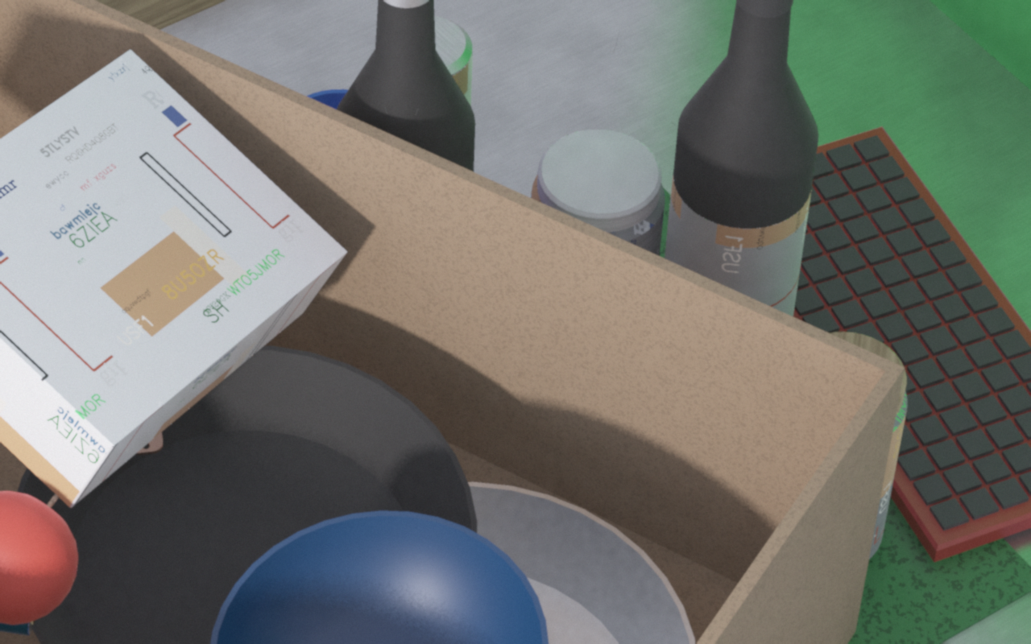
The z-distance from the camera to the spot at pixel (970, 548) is 1.81 meters.
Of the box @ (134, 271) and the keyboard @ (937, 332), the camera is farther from the keyboard.
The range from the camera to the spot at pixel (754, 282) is 1.80 meters.
